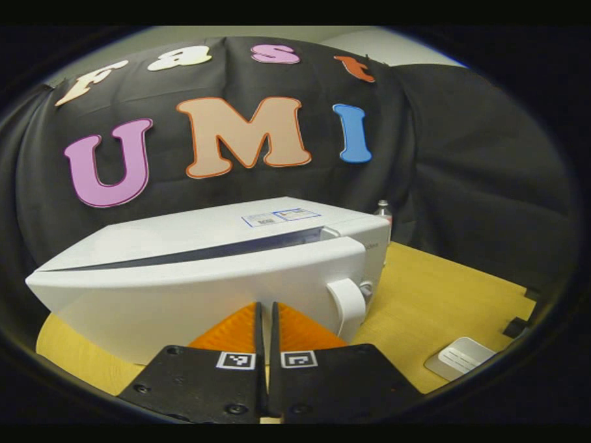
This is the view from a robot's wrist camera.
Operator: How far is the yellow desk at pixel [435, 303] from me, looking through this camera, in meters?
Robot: ~0.330m
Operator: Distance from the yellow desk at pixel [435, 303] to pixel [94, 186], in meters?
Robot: ~0.885m
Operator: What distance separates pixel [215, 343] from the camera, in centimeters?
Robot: ~8.1cm
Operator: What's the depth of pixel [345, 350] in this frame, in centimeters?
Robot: ~7.3cm
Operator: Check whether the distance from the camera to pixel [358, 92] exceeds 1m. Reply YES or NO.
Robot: NO
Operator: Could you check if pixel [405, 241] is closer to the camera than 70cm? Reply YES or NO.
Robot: NO
